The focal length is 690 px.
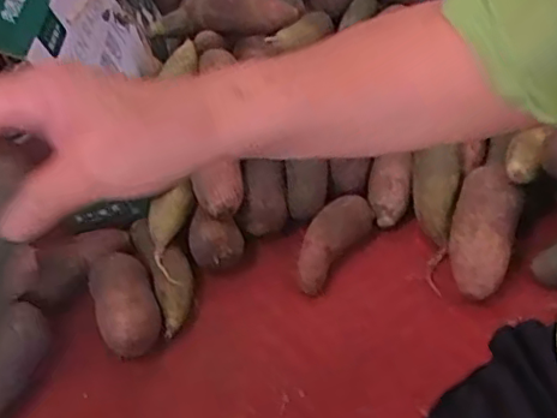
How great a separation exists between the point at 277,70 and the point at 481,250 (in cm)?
52.6

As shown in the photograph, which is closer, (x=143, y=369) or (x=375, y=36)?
(x=375, y=36)

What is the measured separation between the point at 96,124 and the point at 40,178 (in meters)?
0.035

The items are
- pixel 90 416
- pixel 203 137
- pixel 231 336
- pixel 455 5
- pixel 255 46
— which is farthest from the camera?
pixel 255 46

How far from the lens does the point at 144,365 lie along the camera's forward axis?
0.785 metres

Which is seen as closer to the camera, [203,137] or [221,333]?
[203,137]

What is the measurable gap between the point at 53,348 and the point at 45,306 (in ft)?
0.160

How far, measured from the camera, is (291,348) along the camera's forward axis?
31.62 inches

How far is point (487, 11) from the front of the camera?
0.341 metres

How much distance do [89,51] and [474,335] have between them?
57.3 centimetres

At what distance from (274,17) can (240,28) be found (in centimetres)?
6.4

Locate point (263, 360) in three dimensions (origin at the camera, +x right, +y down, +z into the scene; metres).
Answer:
(-0.017, 0.174, 0.795)

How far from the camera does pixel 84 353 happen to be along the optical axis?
0.784 metres

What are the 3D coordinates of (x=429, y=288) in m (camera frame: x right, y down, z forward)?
(0.186, 0.099, 0.863)

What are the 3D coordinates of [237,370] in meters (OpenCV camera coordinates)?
(-0.047, 0.183, 0.788)

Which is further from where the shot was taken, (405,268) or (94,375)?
(405,268)

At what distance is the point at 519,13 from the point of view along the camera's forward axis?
0.322 meters

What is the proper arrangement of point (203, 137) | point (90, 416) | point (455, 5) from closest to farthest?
point (203, 137), point (455, 5), point (90, 416)

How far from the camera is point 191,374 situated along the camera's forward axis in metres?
0.779

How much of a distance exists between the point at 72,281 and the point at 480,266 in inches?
18.45

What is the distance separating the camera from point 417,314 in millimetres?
834

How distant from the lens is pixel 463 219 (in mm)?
836

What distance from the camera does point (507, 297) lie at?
0.854 m
